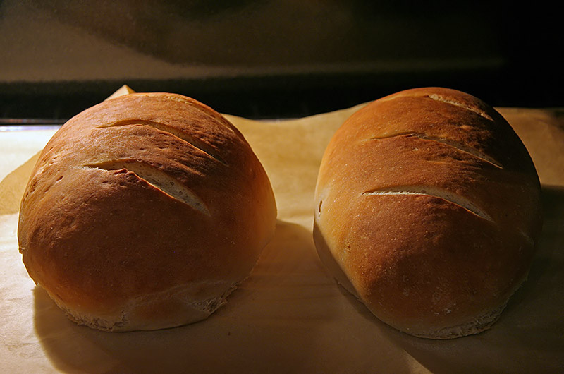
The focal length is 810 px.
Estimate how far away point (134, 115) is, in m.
0.537
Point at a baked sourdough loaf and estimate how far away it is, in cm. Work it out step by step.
Location: (144, 214)
Edge pixels: (26, 264), (259, 163)
Apparent span = √((259 − 26)² + (264 − 163)²) = 254 px
Actual span ≈ 15.7 cm
Distance = focal length × actual span / apparent span = 810 × 15.7 / 254 = 50.1 cm
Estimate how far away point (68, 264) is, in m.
0.484
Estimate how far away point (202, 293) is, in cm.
50.2
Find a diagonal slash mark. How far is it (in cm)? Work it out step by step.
Location: (445, 142)
Edge pixels: (370, 138), (503, 166)
Apparent span = √((503 − 370)² + (166 − 138)²) = 136 px
Actual span ≈ 8.8 cm
Distance = focal length × actual span / apparent span = 810 × 8.8 / 136 = 52.4 cm
